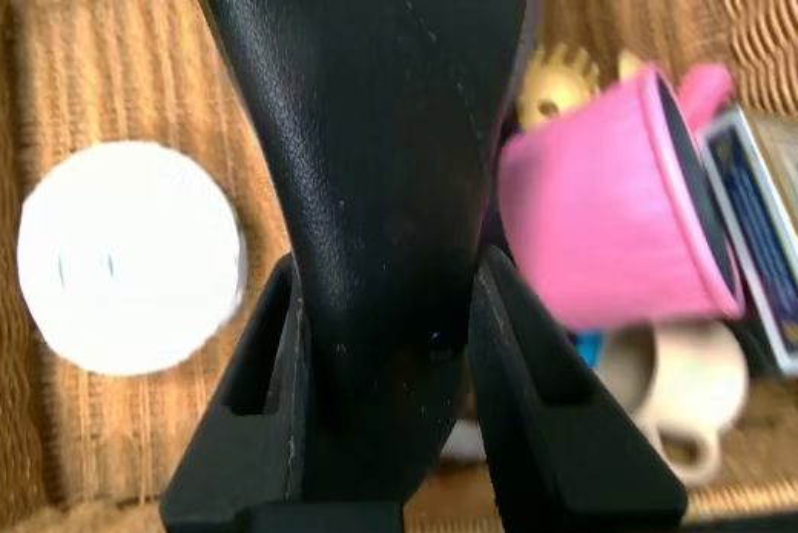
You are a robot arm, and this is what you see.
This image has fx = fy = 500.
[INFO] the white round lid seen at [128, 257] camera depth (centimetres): 23.1
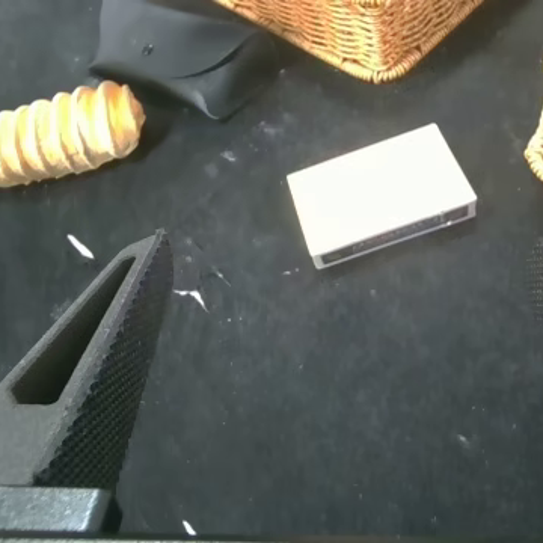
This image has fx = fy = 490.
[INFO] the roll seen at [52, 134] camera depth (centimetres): 35.2
